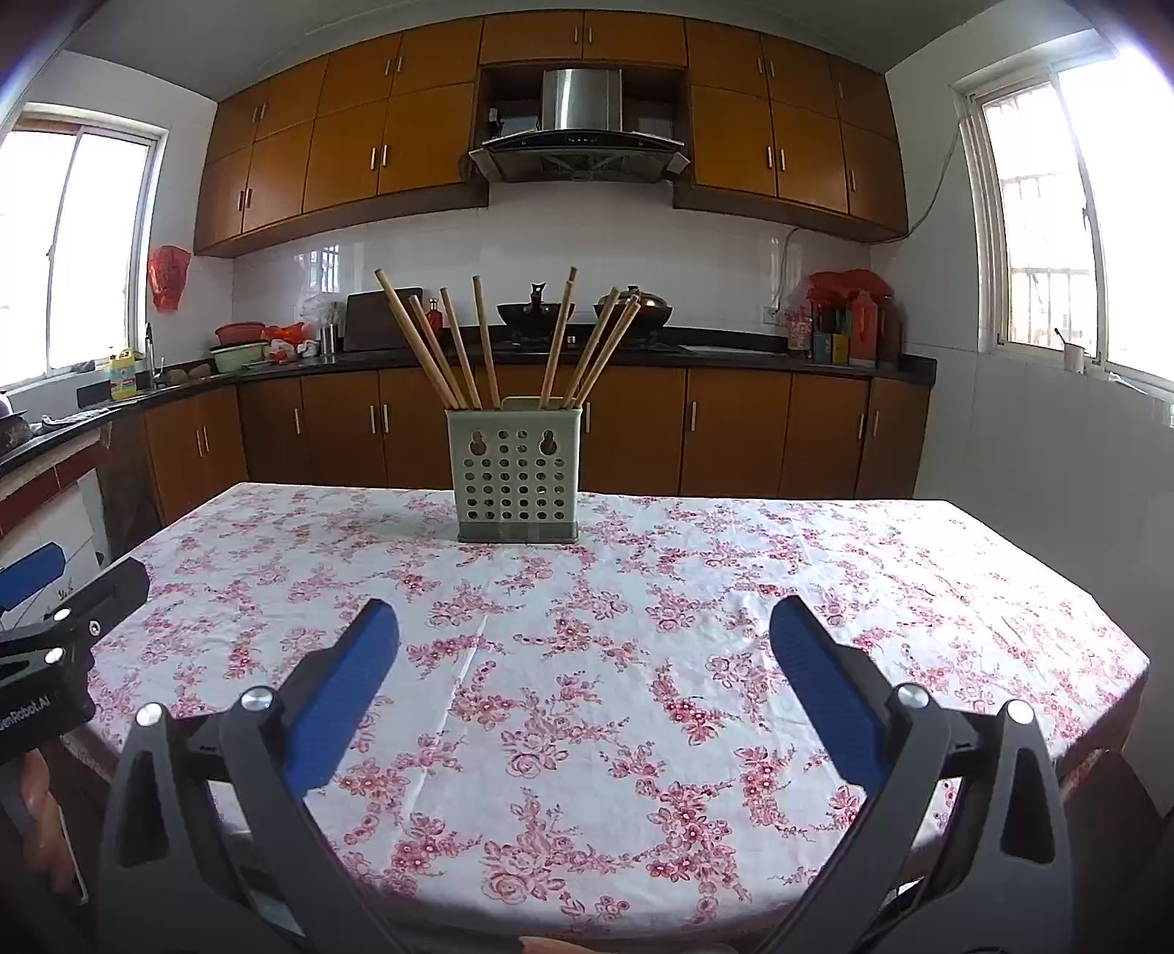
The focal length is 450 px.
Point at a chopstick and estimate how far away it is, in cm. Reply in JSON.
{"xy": [552, 359], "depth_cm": 39.5}
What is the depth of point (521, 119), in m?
1.67
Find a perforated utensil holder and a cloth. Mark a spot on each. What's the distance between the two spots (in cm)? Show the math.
Perforated utensil holder: at (515, 459), depth ≈ 43.8 cm
Cloth: at (585, 746), depth ≈ 22.5 cm
Offset across the image ≈ 18.5 cm
Depth offset = 43.8 - 22.5 = 21.3 cm
Distance = √(offset across the image² + depth offset²) = √(18.5² + 21.3²) = 28.2 cm
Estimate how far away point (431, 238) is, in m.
1.89
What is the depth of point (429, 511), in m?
0.54
